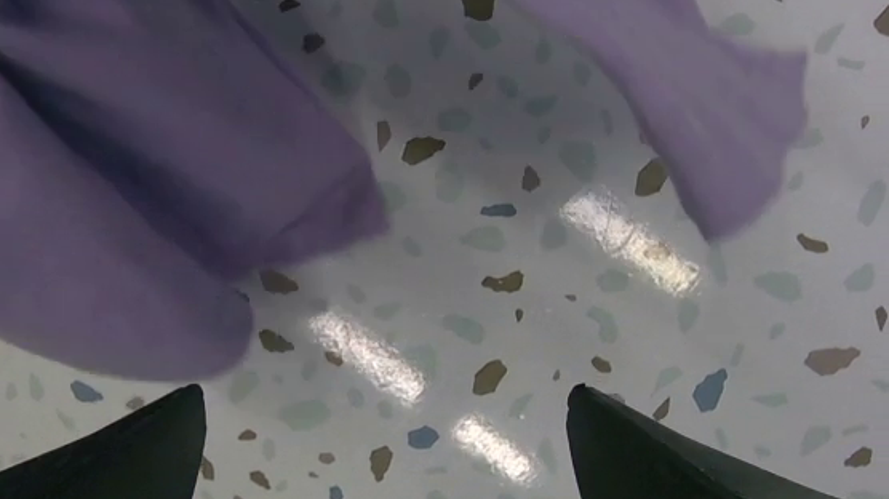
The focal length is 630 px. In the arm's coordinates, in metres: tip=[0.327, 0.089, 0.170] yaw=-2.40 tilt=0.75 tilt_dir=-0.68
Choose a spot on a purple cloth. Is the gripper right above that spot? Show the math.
Purple cloth: pixel (717, 101)
Where the gripper would land: (433, 317)
Offset right in the image ≈ 0.123 m
Offset up in the image ≈ 0.097 m
Image right, in the arm's axes = (cos(yaw), sin(yaw)) = (cos(-2.40), sin(-2.40)) = (-0.737, -0.675)
Image up, in the arm's axes = (-sin(yaw), cos(yaw)) = (0.675, -0.737)
Move = offset right × image right + offset up × image up = 0.123 × (-0.737, -0.675) + 0.097 × (0.675, -0.737) = (-0.025, -0.155) m
Goal = tip + move = (0.327, 0.089) + (-0.025, -0.155) = (0.302, -0.066) m
Length of the move = √((-0.025)² + (-0.155)²) = 0.157 m
Lined up (within 0.02 m)? 0.157 ≥ 0.02, so no
